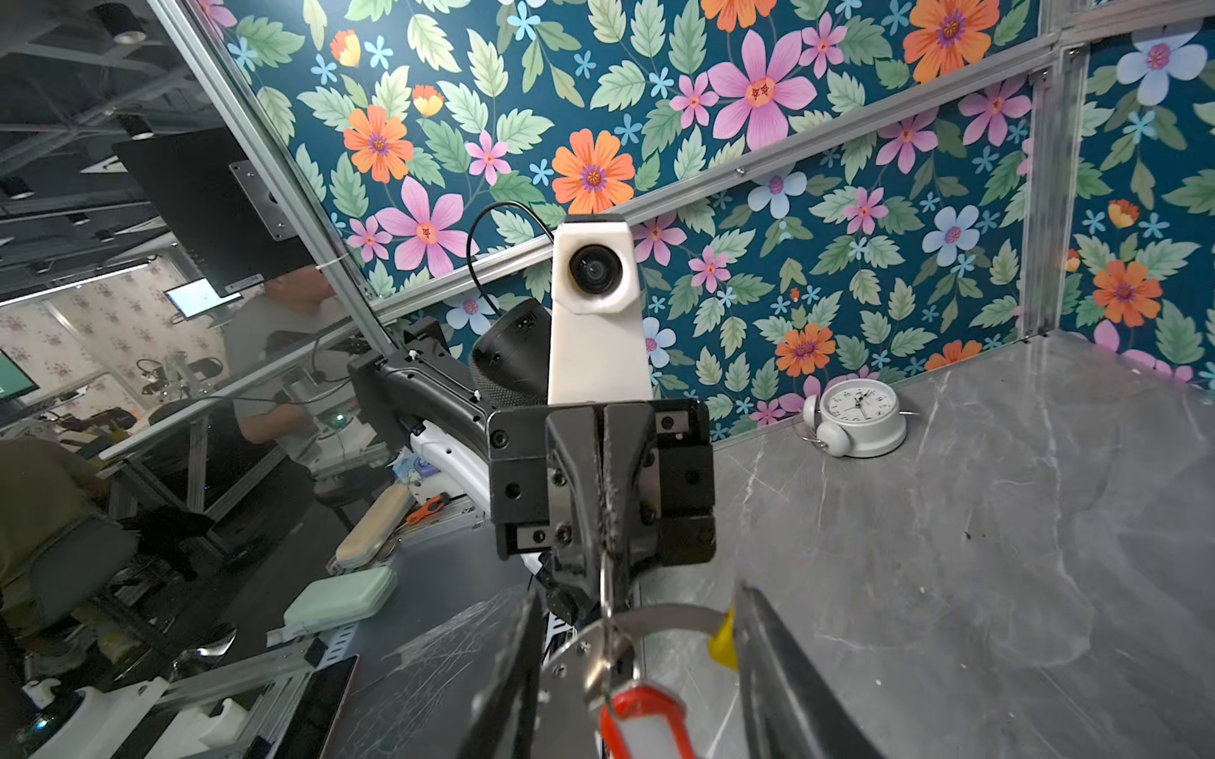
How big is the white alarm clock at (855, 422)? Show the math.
Physical size ≈ 11.6 cm
Edge pixels: (841, 382), (868, 457)
Size in the image = √((868 − 841)² + (457 − 382)²) = 80 px
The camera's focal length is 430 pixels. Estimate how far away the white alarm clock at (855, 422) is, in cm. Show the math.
Distance = focal length × physical size ÷ size in the image = 430 × 11.6 ÷ 80 = 62.4 cm
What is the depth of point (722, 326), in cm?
72.7
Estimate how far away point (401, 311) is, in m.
0.66
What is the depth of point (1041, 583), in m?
0.41
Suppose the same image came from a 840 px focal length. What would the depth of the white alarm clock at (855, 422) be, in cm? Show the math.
Distance = focal length × physical size ÷ size in the image = 840 × 11.6 ÷ 80 = 121.8 cm
